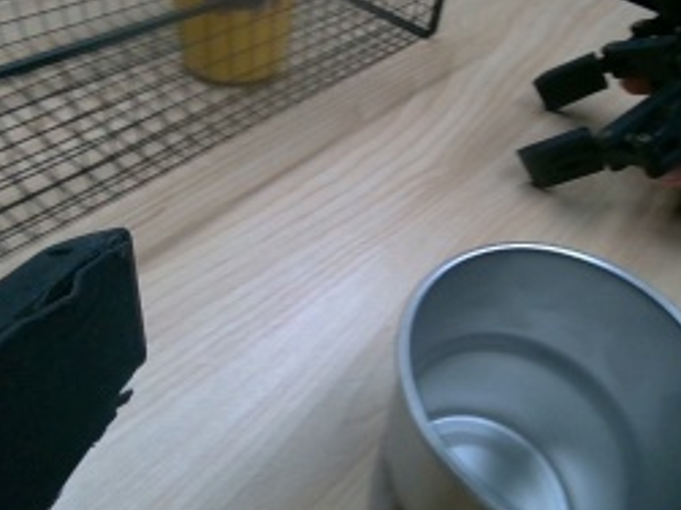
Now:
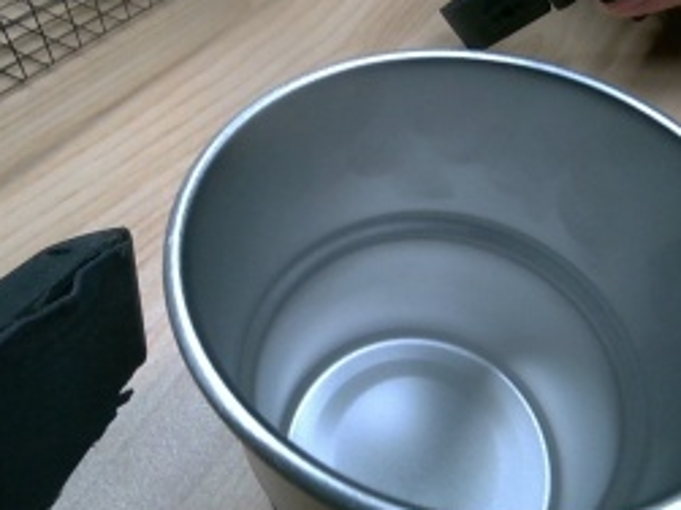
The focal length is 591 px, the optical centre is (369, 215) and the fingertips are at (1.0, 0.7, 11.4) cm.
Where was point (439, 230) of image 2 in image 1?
[521, 349]
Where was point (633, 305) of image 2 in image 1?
[646, 427]
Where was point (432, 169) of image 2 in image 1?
[523, 310]
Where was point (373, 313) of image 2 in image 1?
[458, 396]
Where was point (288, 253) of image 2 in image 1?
[422, 351]
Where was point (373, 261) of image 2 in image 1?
[467, 361]
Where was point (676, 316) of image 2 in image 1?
[670, 437]
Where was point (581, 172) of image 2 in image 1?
[621, 331]
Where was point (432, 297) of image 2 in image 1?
[502, 391]
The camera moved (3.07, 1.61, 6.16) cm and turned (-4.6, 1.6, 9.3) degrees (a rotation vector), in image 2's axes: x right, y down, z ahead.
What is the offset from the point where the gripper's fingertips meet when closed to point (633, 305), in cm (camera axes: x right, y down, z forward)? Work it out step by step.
Match in image 1: (646, 427)
Lens distortion: small, but the parallax is too slight for a reliable depth
Depth ≈ 10.4 cm
Right of the camera = (x − centre x) × depth / focal length = (633 − 369) × 10.4 / 591 = 4.6 cm
Down from the camera = (y − centre y) × depth / focal length = (305 − 215) × 10.4 / 591 = 1.6 cm
Offset = (right, down, depth) − fingertips = (4.6, 1.6, 10.4) − (1.0, 0.7, 11.4) = (3.6, 0.9, -1.0) cm
Is that point where the fingertips would close? maybe
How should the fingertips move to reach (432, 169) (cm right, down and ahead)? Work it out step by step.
Match in image 1: (523, 310)
Lens distortion: small
Without the rotation = (523, 310) rotated by (4.6, -1.6, -9.3) degrees = (514, 237)
Parallax in x = 514 − 432 = 82 px
Pixels from centre = 514 − 369 = 145 px
Depth = (focal length × move right − pixels from centre × move ahead) / parallax = (591 × 3.07 − 145 × 6.16) / 82 = (1814.37 − 893.2) / 82 = 921.17 / 82 = 11.2 cm
Right of the camera = (x − centre x) × depth / focal length = (432 − 369) × 11.2 / 591 = 1.2 cm
Down from the camera = (y − centre y) × depth / focal length = (169 − 215) × 11.2 / 591 = -0.9 cm
Offset = (right, down, depth) − fingertips = (1.2, -0.9, 11.2) − (1.0, 0.7, 11.4) = (0.2, -1.6, -0.2) cm
Is that point where the fingertips would close? maybe
